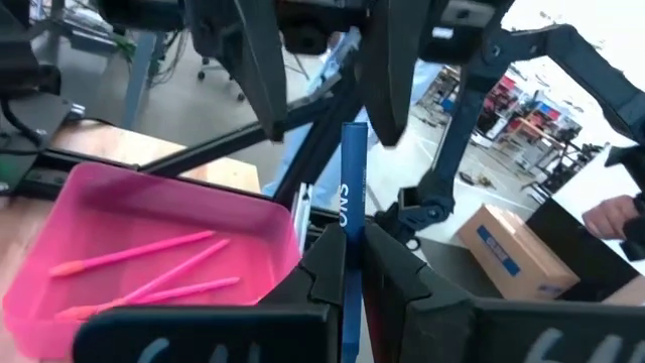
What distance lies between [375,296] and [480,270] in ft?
9.100

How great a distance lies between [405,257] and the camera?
0.262 ft

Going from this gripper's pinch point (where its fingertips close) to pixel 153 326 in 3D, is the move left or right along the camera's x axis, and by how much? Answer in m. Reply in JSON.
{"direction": "left", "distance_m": 0.029}

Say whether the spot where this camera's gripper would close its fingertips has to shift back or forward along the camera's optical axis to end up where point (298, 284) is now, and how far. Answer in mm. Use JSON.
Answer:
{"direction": "back", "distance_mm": 44}

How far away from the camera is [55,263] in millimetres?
314

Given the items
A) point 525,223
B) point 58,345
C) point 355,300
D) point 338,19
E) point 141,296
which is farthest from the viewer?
point 525,223

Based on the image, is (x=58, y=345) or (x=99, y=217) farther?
(x=99, y=217)

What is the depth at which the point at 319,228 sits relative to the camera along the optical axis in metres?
0.545

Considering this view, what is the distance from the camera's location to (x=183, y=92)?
239.7cm

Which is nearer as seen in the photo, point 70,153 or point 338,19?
point 338,19

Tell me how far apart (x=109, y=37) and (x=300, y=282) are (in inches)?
105.77

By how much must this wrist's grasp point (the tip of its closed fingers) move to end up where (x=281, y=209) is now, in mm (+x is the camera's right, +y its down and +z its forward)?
(-70, 15, 341)

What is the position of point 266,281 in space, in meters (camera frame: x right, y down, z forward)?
(-0.076, 0.126, 0.423)

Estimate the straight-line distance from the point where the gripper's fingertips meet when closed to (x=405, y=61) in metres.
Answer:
0.077

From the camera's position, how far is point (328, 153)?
0.428 metres

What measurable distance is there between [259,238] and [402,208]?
0.841 feet

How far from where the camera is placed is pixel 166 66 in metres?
2.572

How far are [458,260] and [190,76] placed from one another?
2574 mm

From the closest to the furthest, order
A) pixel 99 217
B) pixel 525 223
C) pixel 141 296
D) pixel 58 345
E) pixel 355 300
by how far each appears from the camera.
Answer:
pixel 355 300, pixel 58 345, pixel 141 296, pixel 99 217, pixel 525 223

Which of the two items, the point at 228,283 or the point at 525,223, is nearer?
the point at 228,283

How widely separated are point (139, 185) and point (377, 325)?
0.386 m

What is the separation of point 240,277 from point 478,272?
2472 millimetres

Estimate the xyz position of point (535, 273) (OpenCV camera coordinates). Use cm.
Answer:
(142.3, 60.2, 218.3)

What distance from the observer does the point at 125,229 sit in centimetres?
38.3

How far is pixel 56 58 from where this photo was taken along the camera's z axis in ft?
6.218

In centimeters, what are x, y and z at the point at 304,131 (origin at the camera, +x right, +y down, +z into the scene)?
(-2.6, -6.9, 42.8)

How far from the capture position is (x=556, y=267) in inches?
89.06
